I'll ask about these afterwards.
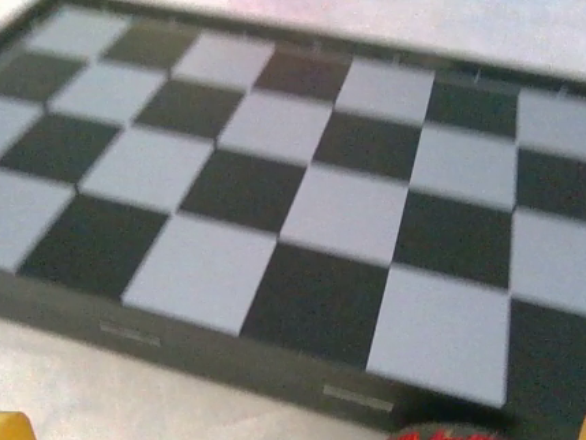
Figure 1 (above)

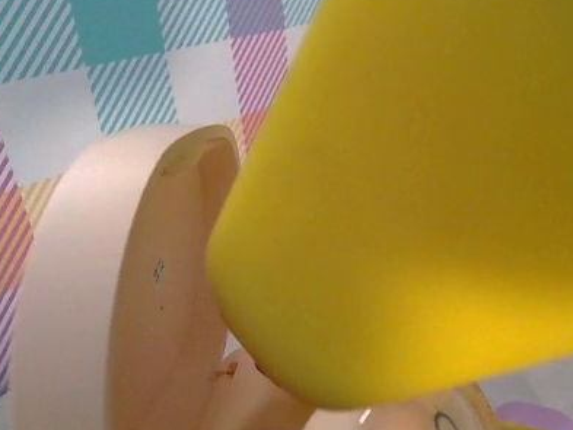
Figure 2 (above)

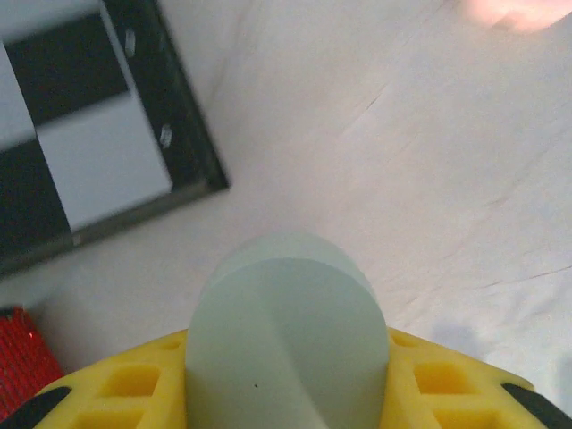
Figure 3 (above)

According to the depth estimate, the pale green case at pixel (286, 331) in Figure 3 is 66mm from the camera.
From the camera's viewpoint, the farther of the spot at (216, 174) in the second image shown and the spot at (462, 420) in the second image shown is the spot at (216, 174) in the second image shown.
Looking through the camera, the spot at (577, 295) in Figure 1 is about 173mm away.
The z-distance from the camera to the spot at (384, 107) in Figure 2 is 30mm.
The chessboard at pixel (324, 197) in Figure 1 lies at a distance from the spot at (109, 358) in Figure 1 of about 101mm.
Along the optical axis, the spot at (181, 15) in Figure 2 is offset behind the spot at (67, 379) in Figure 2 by 560mm.
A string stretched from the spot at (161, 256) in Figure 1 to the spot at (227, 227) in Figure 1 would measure 25mm.
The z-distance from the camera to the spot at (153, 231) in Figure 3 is 171mm.
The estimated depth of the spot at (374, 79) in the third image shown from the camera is 176mm.
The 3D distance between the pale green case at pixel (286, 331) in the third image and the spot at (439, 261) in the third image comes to 130mm.
